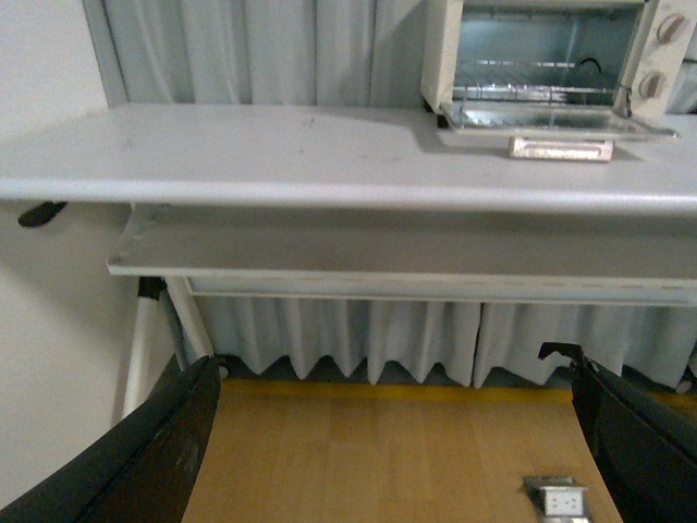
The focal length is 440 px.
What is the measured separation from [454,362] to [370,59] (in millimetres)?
675

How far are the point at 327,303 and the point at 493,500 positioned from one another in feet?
1.741

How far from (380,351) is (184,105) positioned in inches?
26.06

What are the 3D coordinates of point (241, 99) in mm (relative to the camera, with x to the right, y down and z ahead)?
(-205, -323, 832)

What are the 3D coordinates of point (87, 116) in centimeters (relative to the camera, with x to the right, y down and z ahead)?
(-43.8, -25.5, 72.3)

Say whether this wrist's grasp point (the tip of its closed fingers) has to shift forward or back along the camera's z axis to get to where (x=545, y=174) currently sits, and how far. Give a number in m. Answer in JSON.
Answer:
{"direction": "forward", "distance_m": 0.399}

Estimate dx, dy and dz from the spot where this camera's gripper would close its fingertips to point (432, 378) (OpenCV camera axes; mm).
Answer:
(189, 238, 914)

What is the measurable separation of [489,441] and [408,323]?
0.305 meters

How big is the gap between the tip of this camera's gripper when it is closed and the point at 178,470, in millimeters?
49

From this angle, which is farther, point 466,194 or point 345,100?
point 345,100

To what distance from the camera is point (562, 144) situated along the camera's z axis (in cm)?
54.9

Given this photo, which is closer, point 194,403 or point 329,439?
point 194,403

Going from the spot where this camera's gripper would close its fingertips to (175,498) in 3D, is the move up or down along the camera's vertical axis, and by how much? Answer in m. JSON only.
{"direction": "down", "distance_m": 0.022}

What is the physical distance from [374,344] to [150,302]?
487 mm

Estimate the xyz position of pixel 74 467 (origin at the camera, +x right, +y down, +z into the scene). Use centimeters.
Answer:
(-4.2, 3.1, 6.7)

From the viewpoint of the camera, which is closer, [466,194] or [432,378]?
[466,194]

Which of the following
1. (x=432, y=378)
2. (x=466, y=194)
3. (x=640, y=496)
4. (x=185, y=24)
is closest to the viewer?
(x=640, y=496)

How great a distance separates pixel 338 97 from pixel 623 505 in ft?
2.669

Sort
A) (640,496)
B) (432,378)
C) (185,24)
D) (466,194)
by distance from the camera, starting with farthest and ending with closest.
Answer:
1. (432,378)
2. (185,24)
3. (466,194)
4. (640,496)

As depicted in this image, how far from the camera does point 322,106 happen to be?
31.99 inches

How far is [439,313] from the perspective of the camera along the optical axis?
3.222 feet

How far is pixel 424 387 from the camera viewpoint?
3.278 ft

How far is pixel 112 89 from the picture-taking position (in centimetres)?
78.4

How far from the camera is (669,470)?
7.2 centimetres

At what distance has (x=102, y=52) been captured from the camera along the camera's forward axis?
2.468 ft

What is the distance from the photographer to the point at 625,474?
0.082 metres

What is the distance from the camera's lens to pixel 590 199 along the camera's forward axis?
17.61 inches
